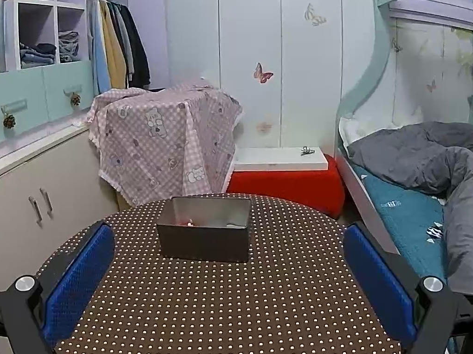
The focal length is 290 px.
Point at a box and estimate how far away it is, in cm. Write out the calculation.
Location: (217, 235)
Edges: (156, 227), (249, 230)
Size in the image = sqrt((249 - 156)**2 + (230 - 227)**2) = 93 px
True size ~ 13.8 cm
Depth = focal length * true size / size in the image = 290 * 13.8 / 93 = 43.0 cm
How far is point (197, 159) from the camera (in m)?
1.158
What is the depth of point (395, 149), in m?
1.330
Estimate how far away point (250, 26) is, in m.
1.691
